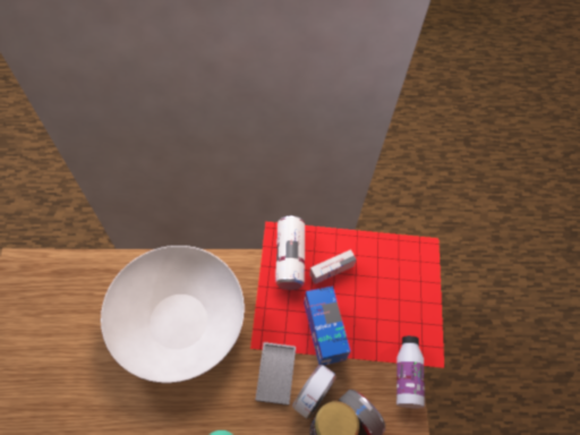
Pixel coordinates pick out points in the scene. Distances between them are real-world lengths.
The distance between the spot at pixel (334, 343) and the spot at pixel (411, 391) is 5.9 inches.
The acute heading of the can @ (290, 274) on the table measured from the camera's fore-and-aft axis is 3 deg.
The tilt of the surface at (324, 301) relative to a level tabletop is 0 deg.
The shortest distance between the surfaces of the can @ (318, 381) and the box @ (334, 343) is 0.3 inches.
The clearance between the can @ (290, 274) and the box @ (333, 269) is 0.4 inches.
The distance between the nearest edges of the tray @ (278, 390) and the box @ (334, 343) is 1.3 inches.
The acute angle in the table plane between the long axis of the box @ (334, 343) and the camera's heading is 17 deg.
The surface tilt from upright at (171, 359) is 58 deg.
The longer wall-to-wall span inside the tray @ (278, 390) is 3.7 inches.
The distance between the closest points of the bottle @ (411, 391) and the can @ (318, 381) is 4.3 inches.
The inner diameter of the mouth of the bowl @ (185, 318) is 9.5 inches.
